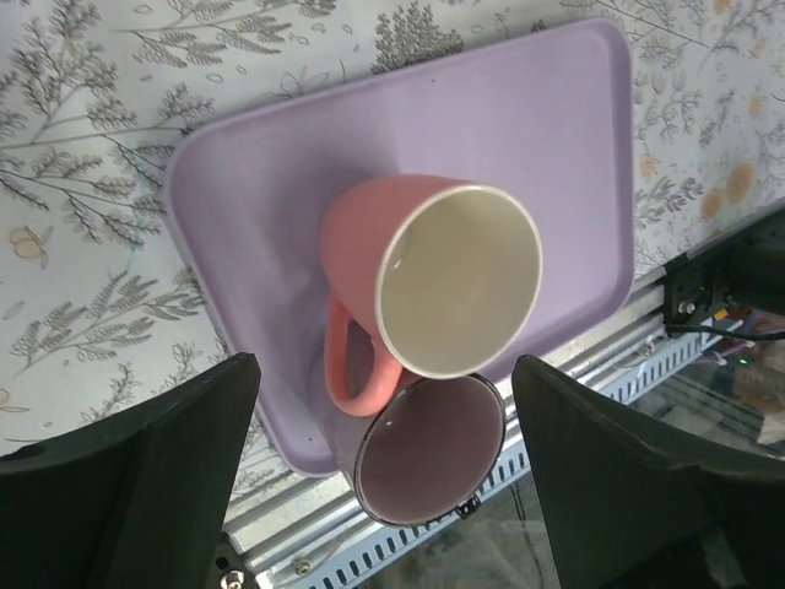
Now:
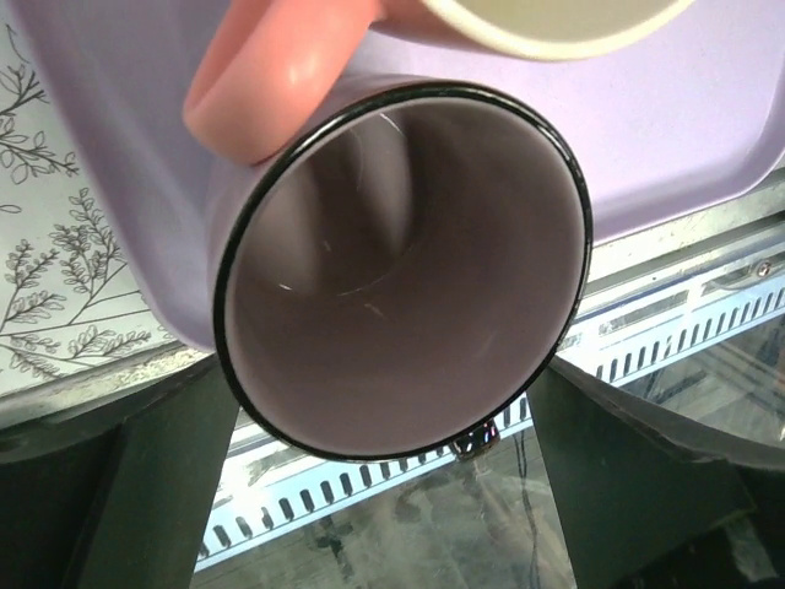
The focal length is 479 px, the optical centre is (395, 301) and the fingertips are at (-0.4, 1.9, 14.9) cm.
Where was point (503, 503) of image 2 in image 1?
[505, 545]
